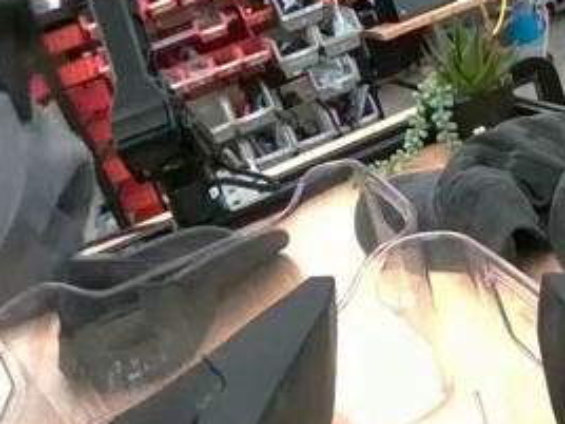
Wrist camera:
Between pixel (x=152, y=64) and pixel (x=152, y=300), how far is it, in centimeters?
29 centimeters

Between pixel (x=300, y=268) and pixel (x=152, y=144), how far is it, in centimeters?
23 centimeters

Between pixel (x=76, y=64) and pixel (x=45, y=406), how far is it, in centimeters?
251 centimeters

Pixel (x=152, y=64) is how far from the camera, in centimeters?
74 centimeters

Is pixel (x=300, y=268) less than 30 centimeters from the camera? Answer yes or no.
No

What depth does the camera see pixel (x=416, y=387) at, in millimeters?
387 millimeters

